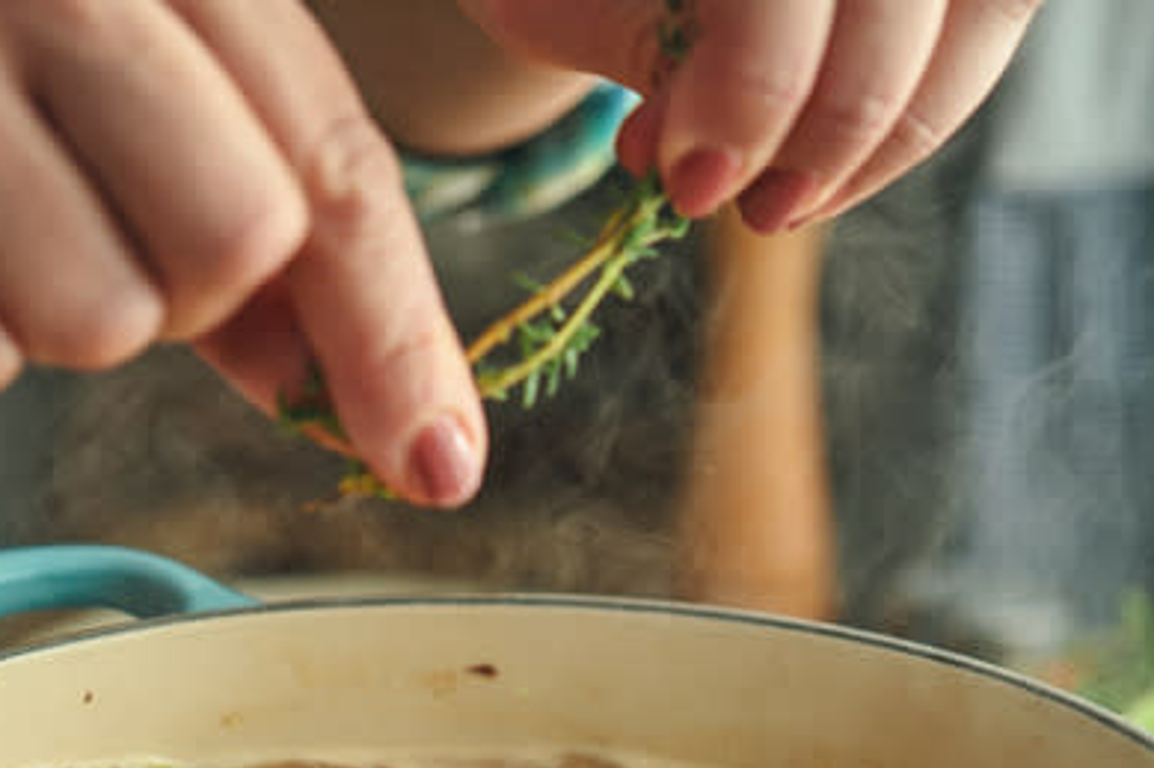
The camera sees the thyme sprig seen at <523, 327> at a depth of 50.4 cm.
